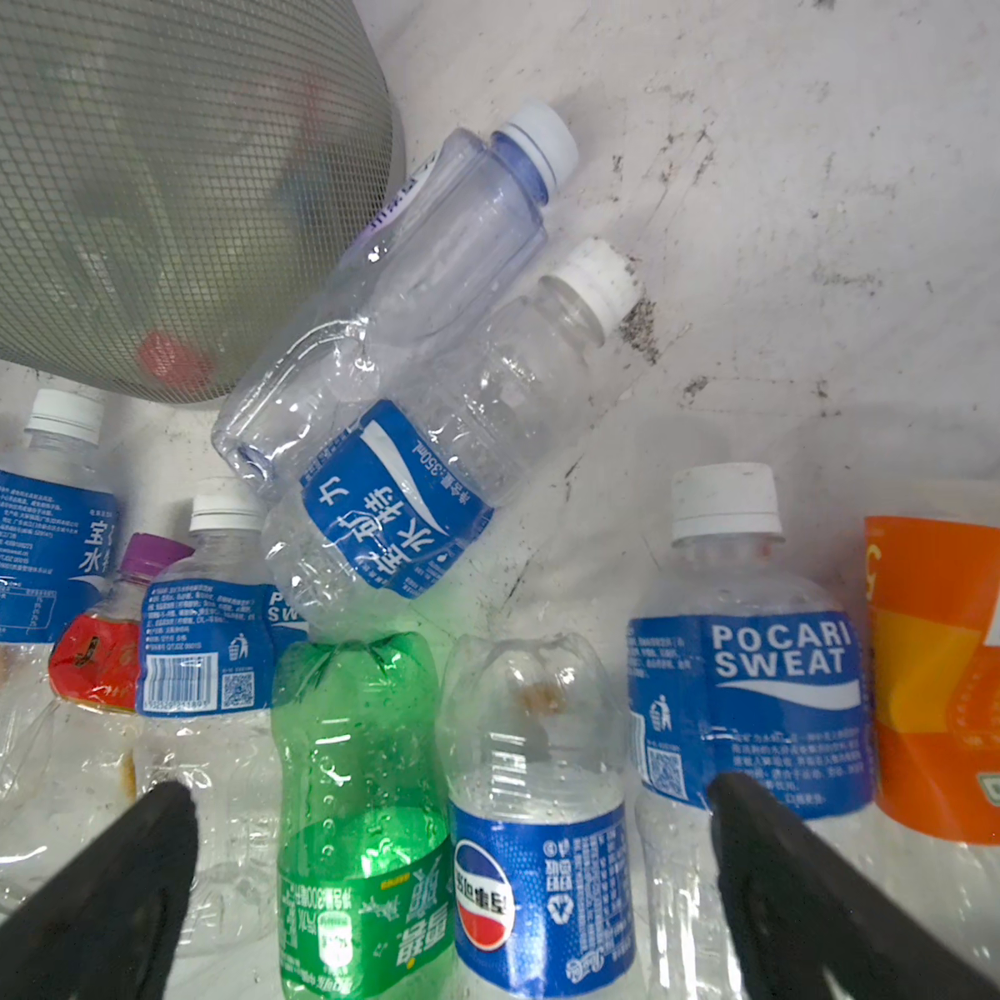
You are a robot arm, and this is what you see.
Calling sorted(objects, key=lambda o: o.y) on pixel coordinates with y pointing down, which is first, the blue-labelled bottle at (747, 672) or the green bottle at (363, 859)?
=> The blue-labelled bottle
Someone faces the lens and wants the green bottle at (363, 859). Starting from the blue-labelled bottle at (747, 672), which way should they reach, their right or left?
=> Right
